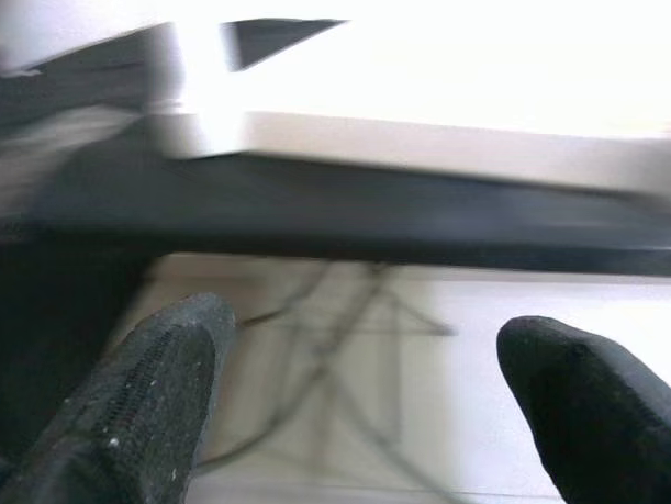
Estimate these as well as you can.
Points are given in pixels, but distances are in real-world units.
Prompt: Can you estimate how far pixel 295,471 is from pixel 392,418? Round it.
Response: 22 centimetres.

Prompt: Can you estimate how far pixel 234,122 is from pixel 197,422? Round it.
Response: 29 centimetres.

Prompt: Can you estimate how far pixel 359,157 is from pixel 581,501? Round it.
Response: 27 centimetres.

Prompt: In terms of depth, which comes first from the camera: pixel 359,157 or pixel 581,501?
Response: Pixel 581,501.

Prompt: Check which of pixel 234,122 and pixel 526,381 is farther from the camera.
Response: Pixel 234,122.

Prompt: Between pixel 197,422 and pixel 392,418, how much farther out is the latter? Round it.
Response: 86 centimetres.

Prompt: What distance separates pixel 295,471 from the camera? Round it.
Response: 85 centimetres.

